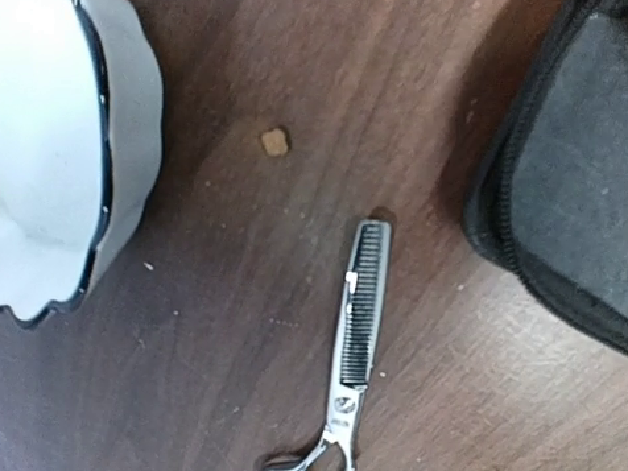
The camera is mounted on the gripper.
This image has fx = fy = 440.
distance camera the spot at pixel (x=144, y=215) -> 16.3 centimeters
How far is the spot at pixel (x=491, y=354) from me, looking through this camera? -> 13.9 centimeters
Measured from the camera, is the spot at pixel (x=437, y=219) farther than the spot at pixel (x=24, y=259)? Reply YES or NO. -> NO
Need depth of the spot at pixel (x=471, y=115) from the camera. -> 12.0 centimeters
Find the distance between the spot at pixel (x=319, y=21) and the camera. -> 12.4 centimeters
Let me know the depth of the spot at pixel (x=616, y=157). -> 9.9 centimeters
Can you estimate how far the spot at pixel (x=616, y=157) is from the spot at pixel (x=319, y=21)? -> 9.3 centimeters
